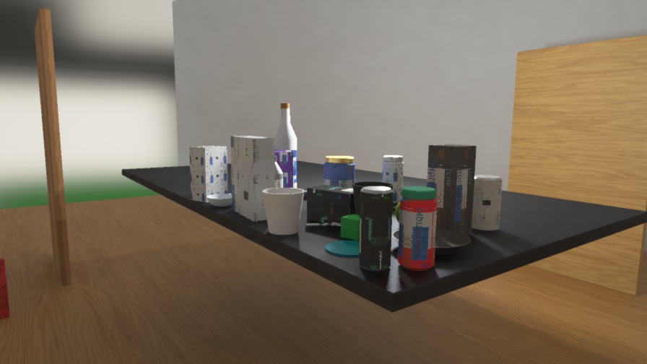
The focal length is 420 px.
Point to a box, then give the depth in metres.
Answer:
[329, 204], 1.006 metres

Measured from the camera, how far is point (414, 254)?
0.690m

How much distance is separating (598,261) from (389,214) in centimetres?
227.3

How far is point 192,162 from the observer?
1.280 m

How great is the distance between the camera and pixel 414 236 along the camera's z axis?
2.252 ft

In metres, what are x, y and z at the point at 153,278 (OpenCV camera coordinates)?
(-0.984, 0.558, 2.454)

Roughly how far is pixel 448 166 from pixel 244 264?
205.4 cm

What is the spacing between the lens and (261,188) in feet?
3.379

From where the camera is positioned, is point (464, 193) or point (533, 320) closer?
point (464, 193)

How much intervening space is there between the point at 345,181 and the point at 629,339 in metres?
1.547

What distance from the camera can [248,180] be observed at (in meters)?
1.042

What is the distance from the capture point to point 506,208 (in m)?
1.223

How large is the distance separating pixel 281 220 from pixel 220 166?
0.474 meters

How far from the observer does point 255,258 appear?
283.4 centimetres

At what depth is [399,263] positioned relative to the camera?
714 millimetres

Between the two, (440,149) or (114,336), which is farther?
(114,336)

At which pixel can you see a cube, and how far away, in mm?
(350,227), 880 mm

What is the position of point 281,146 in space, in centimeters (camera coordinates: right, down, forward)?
(-13.7, -11.6, 137.6)

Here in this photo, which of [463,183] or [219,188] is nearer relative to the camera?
[463,183]
